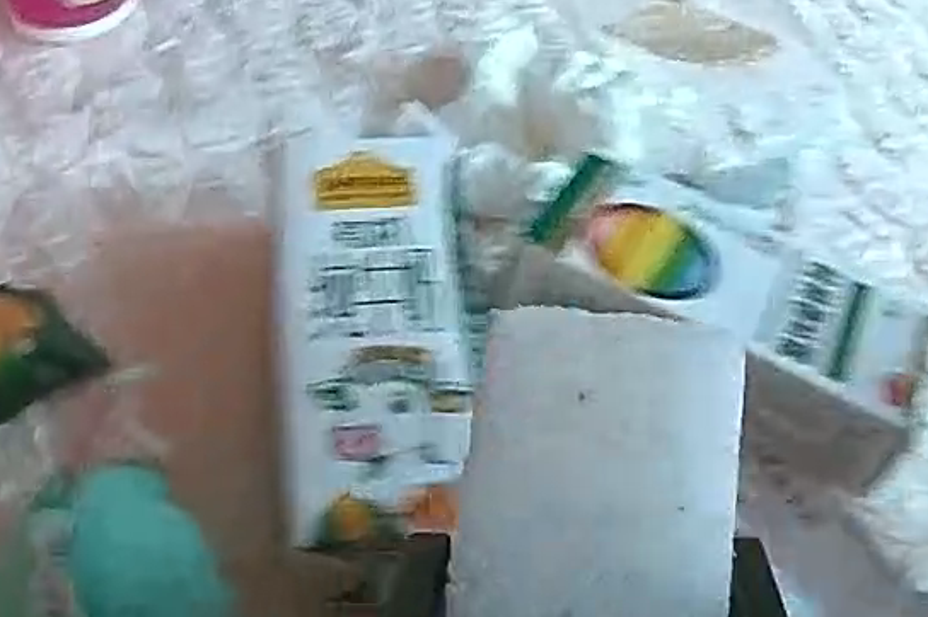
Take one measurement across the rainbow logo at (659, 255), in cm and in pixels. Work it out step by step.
Physical span: about 3.3 cm
Opposite edges: (587, 223), (713, 279)
Span in pixels = sqrt((713 - 587)^2 + (279 - 223)^2) = 138 px
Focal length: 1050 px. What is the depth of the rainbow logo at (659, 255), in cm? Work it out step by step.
Distance from the camera = focal length * physical span / span in pixels = 1050 * 3.3 / 138 = 25.1 cm
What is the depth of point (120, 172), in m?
0.29
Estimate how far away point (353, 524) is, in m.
0.20
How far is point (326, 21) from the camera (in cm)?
36.3
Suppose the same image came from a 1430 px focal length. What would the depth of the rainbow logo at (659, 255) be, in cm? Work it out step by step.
Distance from the camera = focal length * physical span / span in pixels = 1430 * 3.3 / 138 = 34.2 cm
